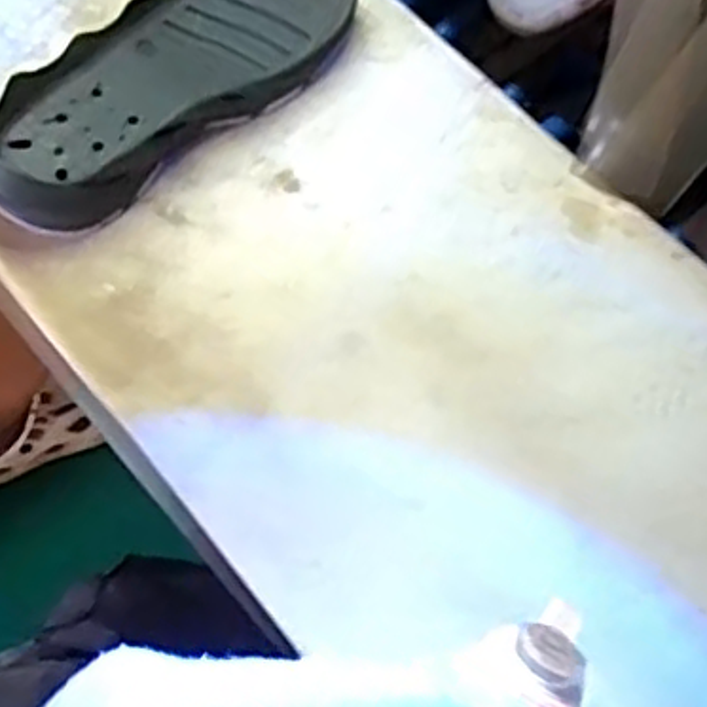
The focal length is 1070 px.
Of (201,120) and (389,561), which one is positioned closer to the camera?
(389,561)

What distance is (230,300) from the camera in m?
0.55

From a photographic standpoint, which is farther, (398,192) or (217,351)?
(398,192)

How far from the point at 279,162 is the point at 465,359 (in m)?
0.15

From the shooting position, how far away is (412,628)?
46.9cm

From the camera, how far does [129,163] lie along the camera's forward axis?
21.63 inches

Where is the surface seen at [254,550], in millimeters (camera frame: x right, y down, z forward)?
(-44, 89, 477)

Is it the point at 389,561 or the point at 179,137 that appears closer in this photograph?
the point at 389,561

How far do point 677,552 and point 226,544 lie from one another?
20.8cm

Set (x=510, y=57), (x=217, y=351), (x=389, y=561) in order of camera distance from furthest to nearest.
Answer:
(x=510, y=57) > (x=217, y=351) > (x=389, y=561)

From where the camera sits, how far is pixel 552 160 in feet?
2.02

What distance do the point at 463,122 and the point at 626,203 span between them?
0.10m

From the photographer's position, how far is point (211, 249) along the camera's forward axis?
22.08 inches

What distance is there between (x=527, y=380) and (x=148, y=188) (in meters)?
0.22

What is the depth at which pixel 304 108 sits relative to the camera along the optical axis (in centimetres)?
61.4

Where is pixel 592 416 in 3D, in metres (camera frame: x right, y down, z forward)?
(0.116, 0.031, 0.538)

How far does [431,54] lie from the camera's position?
2.119 feet

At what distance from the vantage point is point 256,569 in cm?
47.3

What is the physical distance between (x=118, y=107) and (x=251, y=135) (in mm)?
75

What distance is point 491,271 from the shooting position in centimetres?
57.4

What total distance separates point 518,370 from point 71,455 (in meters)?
0.85

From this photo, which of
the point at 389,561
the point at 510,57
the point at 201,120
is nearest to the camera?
the point at 389,561

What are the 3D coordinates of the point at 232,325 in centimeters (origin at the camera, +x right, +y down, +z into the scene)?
(-6.2, -1.4, 53.9)
